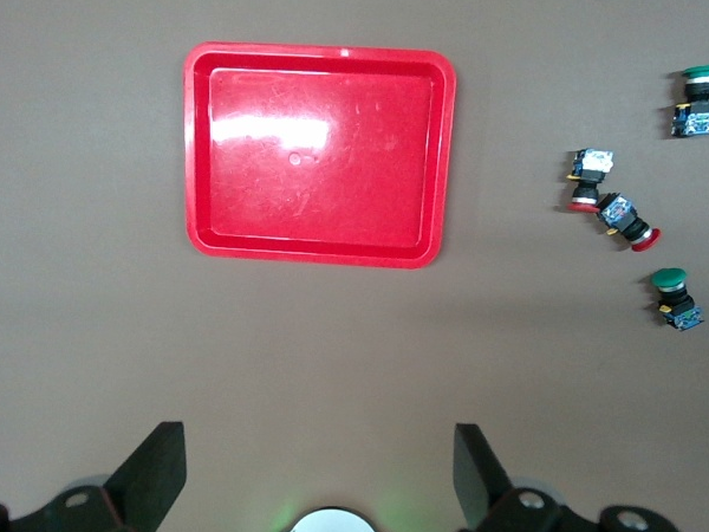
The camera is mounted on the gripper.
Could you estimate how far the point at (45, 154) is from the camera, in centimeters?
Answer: About 61.6 centimeters from the camera.
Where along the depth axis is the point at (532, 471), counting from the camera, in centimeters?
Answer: The point at (532, 471) sits about 68.7 centimeters away.
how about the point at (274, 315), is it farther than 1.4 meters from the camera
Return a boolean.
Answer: false
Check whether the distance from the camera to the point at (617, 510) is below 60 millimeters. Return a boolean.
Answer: false
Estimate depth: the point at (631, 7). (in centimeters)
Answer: Looks like 55.7 centimeters.
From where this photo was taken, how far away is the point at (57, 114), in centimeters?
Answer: 60.5 centimeters, roughly.
